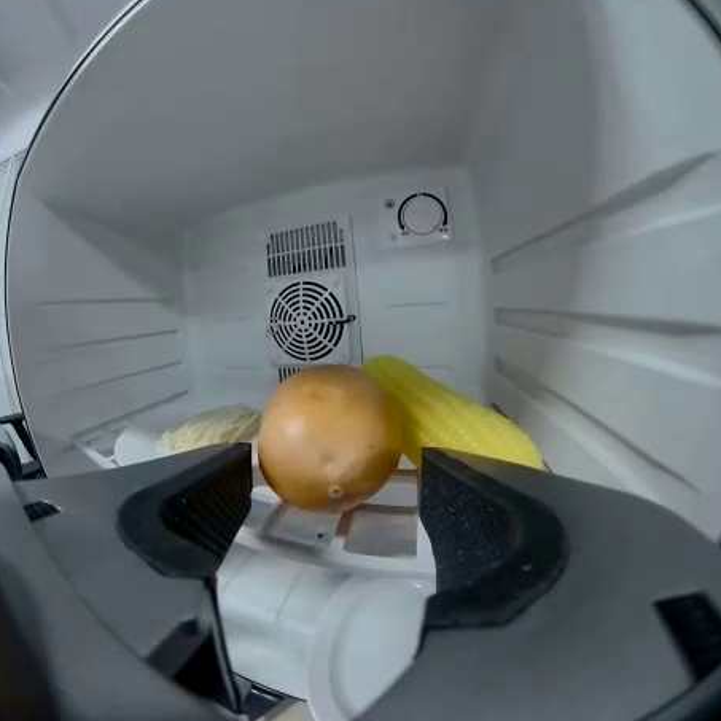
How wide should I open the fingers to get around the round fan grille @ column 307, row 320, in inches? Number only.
3.2
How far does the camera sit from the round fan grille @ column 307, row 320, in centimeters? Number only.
23.4
